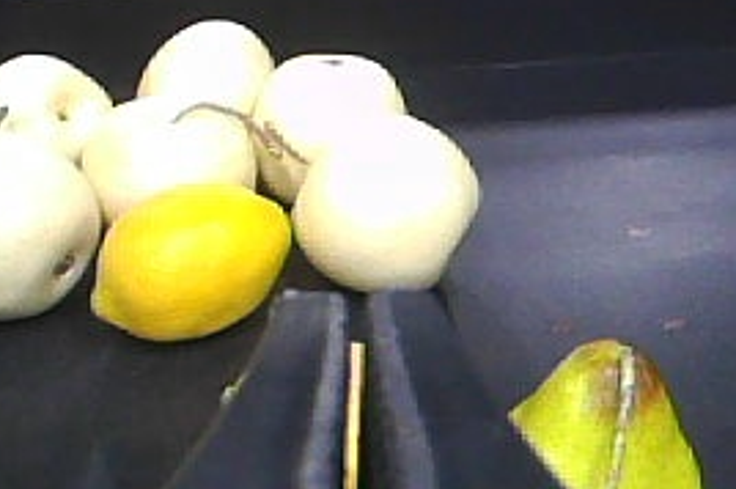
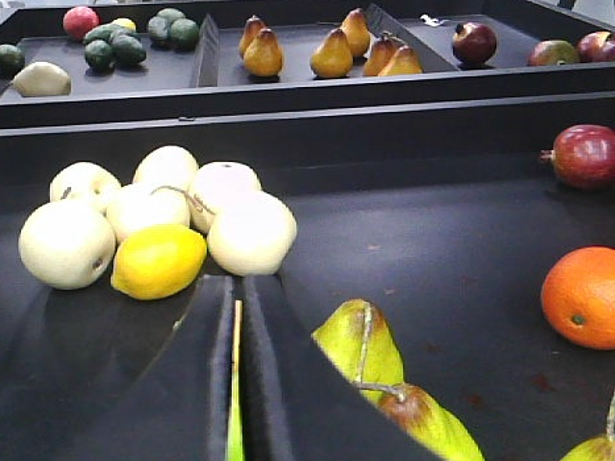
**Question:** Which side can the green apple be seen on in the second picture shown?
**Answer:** left

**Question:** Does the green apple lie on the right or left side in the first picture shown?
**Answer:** left

